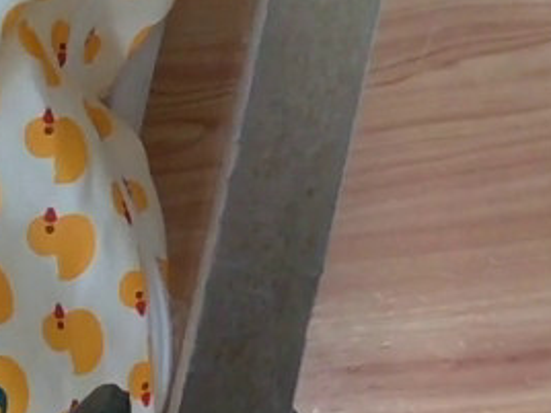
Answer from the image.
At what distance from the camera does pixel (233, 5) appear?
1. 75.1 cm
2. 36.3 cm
2
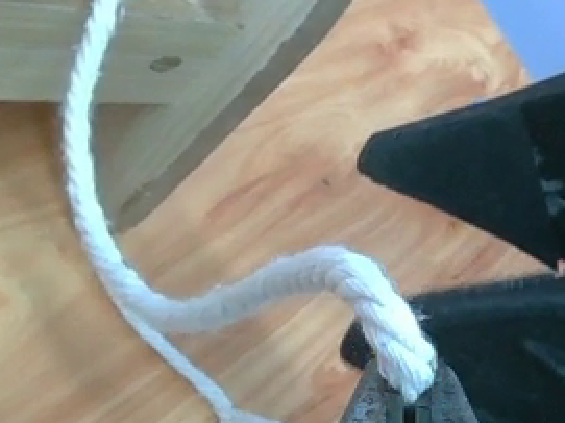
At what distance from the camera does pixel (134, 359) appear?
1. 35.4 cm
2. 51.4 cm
1
